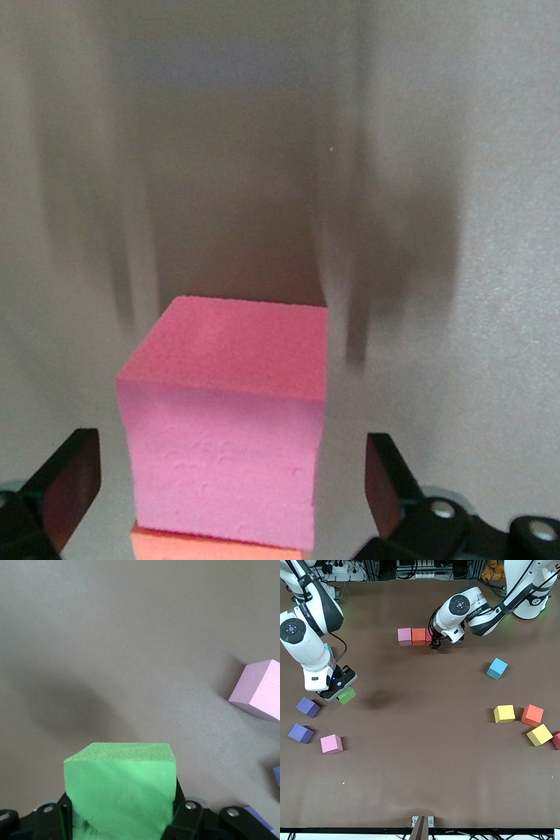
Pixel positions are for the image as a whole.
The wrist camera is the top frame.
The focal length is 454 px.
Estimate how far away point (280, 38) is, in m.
0.141
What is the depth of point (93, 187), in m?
0.182
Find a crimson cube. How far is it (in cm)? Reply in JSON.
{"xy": [225, 413], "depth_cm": 12.6}
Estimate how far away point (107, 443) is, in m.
0.237
